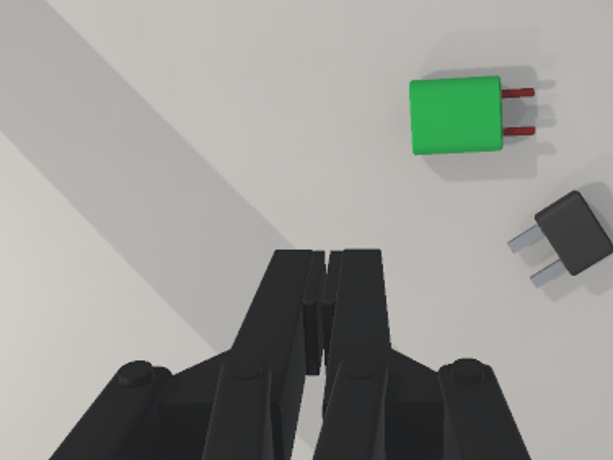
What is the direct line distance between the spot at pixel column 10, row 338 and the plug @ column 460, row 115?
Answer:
27.9cm
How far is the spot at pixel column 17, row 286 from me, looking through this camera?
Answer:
46.0cm
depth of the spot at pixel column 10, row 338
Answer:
46.6cm
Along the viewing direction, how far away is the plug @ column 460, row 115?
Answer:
38.5cm
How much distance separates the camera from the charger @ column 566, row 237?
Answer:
39.0cm
